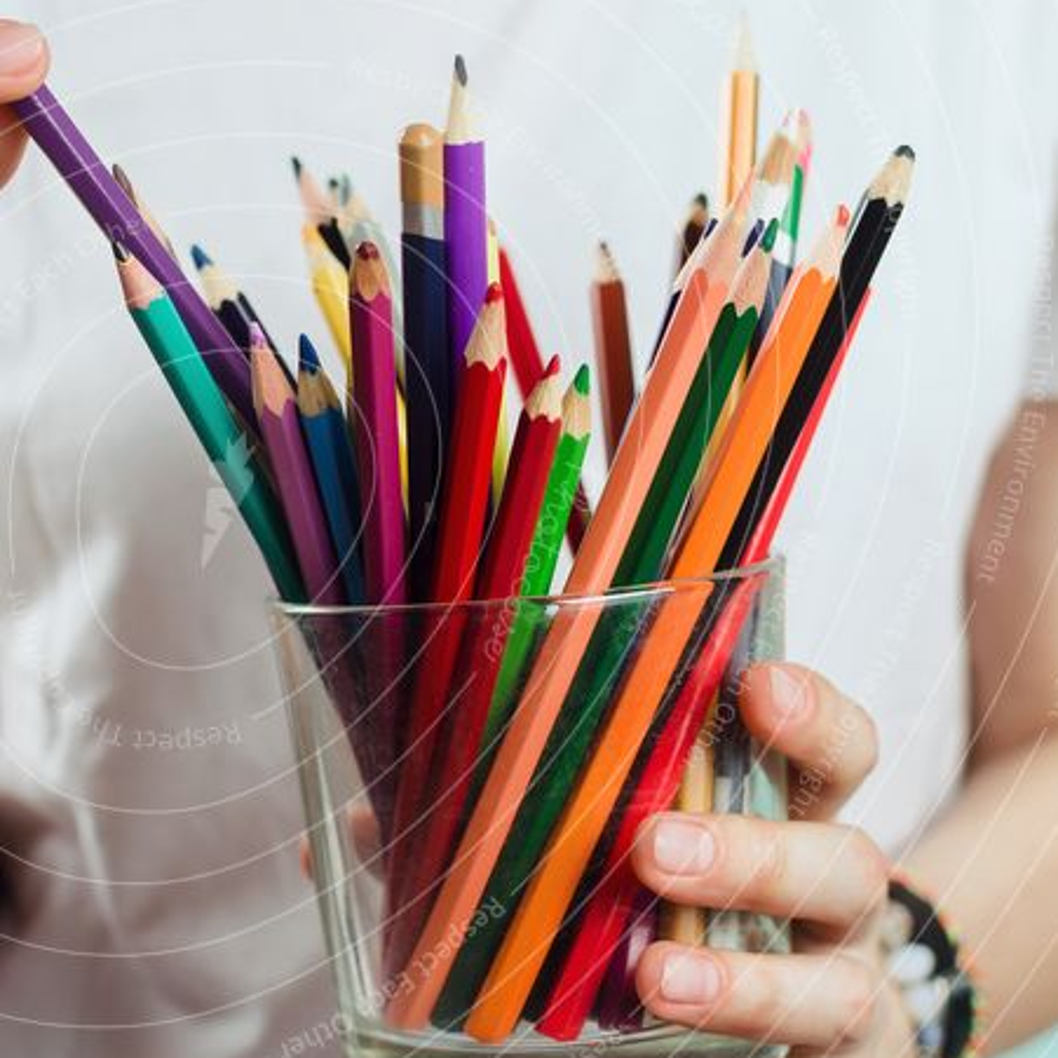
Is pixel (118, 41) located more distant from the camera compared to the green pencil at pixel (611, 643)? yep
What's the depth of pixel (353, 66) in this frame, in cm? 54.7 cm
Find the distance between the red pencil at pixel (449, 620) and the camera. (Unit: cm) 44.8 cm
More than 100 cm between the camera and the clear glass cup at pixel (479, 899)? nope
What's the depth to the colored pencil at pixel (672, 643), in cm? 45.1 cm
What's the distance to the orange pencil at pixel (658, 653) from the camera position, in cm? 45.1 cm
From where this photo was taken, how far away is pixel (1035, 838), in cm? 54.4 cm
